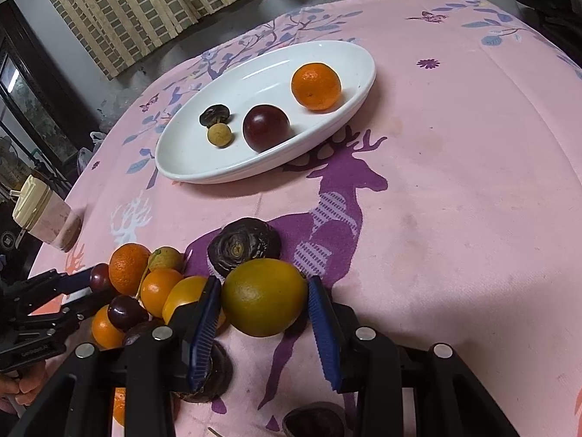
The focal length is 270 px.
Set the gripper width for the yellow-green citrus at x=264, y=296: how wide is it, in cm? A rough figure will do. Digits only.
4
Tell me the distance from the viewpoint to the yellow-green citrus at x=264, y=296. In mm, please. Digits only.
111
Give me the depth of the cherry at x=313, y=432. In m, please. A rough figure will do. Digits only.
0.08
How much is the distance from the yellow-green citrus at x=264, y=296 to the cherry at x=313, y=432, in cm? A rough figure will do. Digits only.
7
